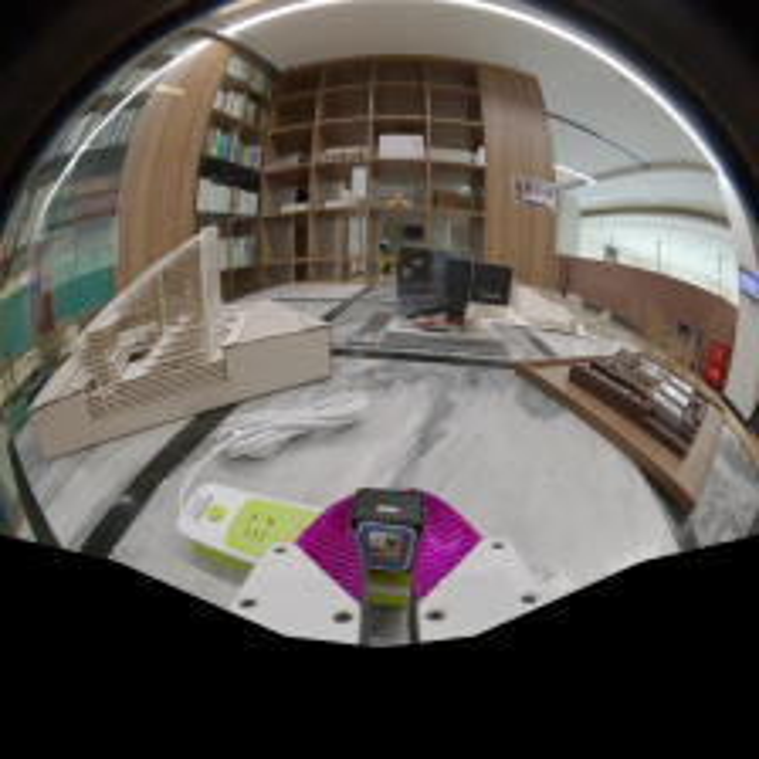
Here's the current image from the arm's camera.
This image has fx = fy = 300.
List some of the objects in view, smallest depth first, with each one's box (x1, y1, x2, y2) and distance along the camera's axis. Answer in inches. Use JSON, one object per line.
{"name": "white green power strip", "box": [176, 481, 322, 573], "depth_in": 6.8}
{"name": "black computer monitor", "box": [471, 264, 512, 305], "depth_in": 24.4}
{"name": "black computer monitor", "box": [444, 254, 478, 325], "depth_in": 25.1}
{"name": "black computer monitor", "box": [396, 247, 474, 315], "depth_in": 31.1}
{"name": "white box", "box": [380, 136, 424, 159], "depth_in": 83.4}

